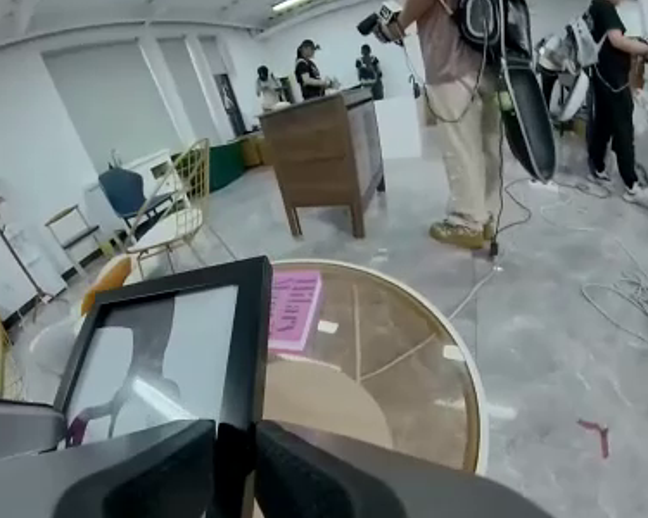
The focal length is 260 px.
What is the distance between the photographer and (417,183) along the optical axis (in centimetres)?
215.1

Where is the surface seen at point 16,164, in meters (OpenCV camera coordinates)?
(-2.849, -1.126, 1.395)

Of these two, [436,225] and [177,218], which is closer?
[177,218]

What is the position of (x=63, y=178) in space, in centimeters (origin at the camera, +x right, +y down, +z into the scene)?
(-265.9, -101.5, 187.8)

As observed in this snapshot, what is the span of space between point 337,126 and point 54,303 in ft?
8.899

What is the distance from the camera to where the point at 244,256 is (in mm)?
1587

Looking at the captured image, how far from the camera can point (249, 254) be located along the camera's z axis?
160.2 cm

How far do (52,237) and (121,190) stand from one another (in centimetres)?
110.8

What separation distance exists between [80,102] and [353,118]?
3178 millimetres

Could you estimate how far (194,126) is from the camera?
3.772 m

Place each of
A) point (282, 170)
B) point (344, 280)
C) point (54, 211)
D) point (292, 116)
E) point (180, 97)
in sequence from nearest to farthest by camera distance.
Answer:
point (344, 280)
point (292, 116)
point (282, 170)
point (54, 211)
point (180, 97)

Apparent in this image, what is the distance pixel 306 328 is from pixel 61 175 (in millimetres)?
3249

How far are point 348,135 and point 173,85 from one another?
3.583m

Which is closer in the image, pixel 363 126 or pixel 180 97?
pixel 363 126

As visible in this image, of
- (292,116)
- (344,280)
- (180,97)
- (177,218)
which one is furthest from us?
(180,97)

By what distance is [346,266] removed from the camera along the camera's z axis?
518mm

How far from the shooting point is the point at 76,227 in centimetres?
190.2

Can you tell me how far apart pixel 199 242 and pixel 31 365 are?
5.121 feet

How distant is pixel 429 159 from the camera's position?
2.713 m

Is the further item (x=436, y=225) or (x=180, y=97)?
(x=180, y=97)

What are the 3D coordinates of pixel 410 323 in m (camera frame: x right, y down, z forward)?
(0.135, 0.095, 0.410)

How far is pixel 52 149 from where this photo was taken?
1742 mm

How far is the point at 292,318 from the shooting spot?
1.222 feet
